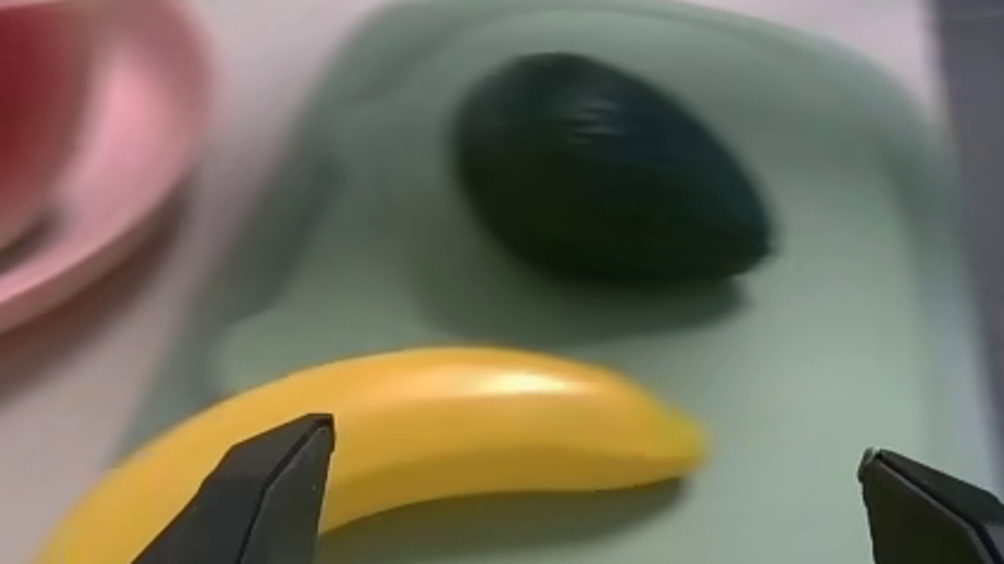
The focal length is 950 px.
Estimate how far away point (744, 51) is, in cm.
36.2
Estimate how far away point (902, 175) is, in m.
0.32
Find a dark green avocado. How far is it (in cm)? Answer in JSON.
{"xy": [584, 168], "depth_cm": 24.6}
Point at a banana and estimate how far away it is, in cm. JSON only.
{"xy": [436, 424], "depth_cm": 21.1}
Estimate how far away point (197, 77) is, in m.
0.30
